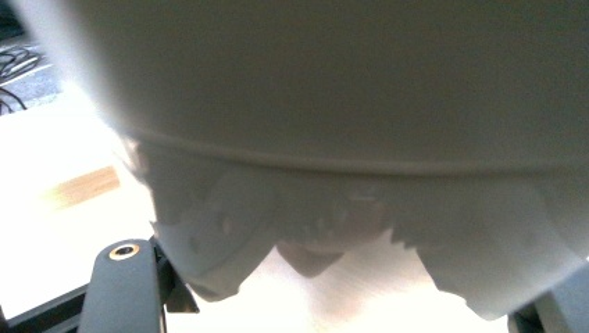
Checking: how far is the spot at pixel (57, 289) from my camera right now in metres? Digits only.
0.250
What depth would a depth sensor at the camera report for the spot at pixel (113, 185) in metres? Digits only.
0.324
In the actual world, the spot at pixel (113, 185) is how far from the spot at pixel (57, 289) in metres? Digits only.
0.111
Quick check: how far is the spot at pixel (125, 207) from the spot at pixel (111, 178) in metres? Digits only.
0.047
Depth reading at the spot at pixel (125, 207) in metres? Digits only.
0.307
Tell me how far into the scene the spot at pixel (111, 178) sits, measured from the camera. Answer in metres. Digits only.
0.330
